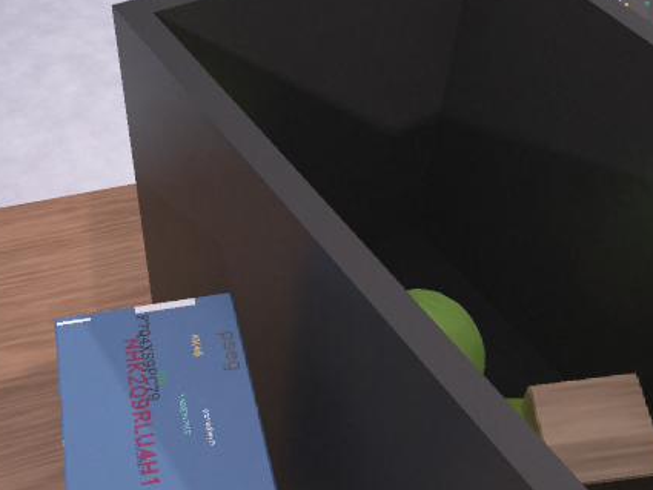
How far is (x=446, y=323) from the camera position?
0.418 m

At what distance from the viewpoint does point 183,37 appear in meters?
0.378

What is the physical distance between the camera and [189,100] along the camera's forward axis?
1.079ft

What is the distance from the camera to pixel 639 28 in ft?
1.244

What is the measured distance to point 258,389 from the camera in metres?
0.394

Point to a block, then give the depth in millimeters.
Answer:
[599,432], 374 millimeters

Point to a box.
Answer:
(168,473)

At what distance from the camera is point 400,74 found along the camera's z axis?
47.7 centimetres

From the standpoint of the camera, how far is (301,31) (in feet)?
1.360
